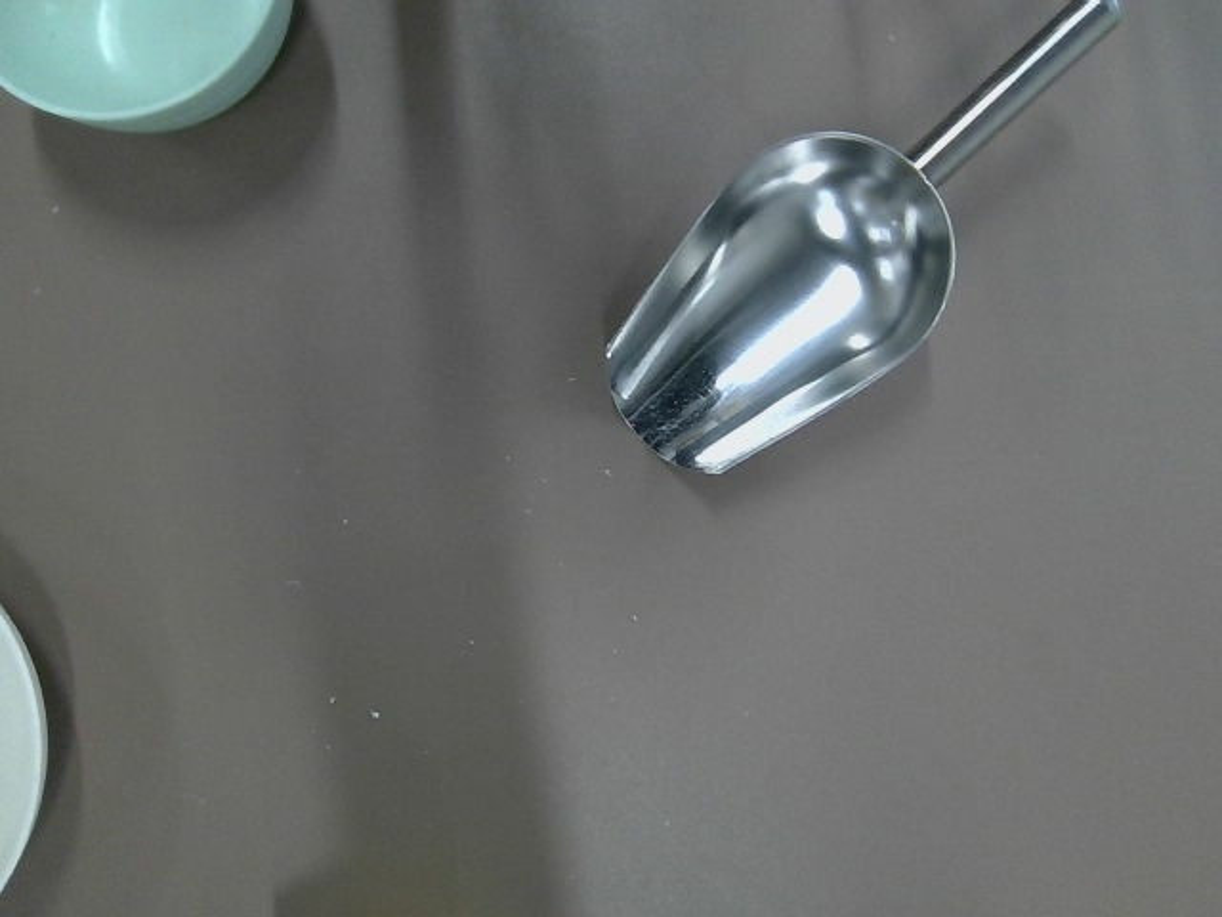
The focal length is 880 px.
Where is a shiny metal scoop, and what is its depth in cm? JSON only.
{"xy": [787, 295], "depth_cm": 35.5}
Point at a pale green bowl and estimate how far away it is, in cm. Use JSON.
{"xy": [132, 48], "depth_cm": 38.2}
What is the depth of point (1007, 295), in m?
0.375
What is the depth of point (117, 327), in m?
0.384
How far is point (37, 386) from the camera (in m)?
0.384
